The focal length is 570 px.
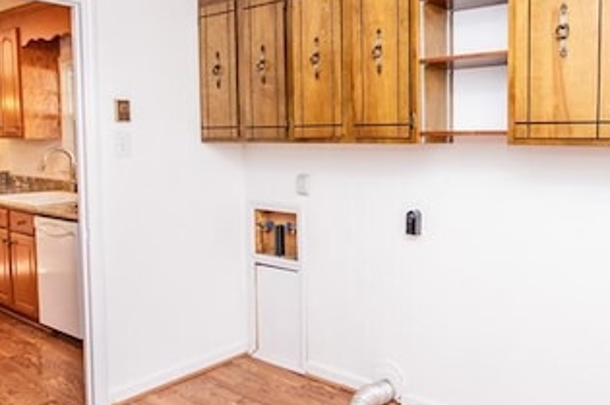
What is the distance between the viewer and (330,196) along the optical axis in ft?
10.2

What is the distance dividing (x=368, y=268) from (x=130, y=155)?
4.52 feet

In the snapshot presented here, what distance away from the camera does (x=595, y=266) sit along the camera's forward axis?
212 cm

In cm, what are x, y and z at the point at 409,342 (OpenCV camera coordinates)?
(54, 70, 284)

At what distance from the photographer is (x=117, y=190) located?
10.3 ft

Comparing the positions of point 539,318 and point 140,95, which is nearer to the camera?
point 539,318

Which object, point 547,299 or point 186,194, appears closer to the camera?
point 547,299

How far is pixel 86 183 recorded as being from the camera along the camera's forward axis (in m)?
3.04

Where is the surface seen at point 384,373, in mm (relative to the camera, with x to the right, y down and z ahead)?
(427, 881, 2955)

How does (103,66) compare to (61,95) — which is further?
(61,95)

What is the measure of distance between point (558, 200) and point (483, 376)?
0.91 meters

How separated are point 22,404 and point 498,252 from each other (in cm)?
257

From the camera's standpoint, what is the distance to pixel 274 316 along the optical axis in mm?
3535

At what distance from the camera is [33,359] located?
154 inches

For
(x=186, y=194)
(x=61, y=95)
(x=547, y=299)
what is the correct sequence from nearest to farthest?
1. (x=547, y=299)
2. (x=186, y=194)
3. (x=61, y=95)

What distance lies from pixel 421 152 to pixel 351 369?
1263 millimetres

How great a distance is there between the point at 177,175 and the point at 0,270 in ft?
7.33

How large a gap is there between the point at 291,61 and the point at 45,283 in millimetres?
2529

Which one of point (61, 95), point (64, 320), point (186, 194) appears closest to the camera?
point (186, 194)

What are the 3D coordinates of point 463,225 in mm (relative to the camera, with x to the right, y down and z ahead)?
(743, 107, 2550)

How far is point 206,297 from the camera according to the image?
11.6 feet

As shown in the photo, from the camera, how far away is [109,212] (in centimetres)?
311

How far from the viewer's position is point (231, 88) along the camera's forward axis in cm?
322
